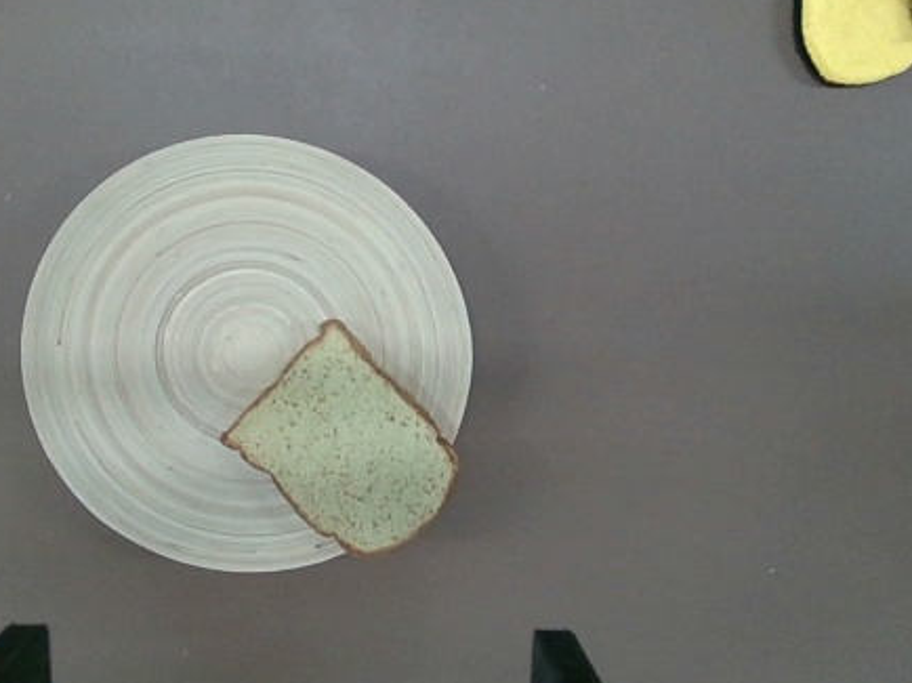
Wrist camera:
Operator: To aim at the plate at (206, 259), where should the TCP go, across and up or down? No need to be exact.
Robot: 9 cm left / 8 cm up.
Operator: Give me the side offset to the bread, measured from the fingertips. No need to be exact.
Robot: 1 cm right.
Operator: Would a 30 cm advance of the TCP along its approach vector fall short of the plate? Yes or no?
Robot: Yes.
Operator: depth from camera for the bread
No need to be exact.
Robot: 55 cm.
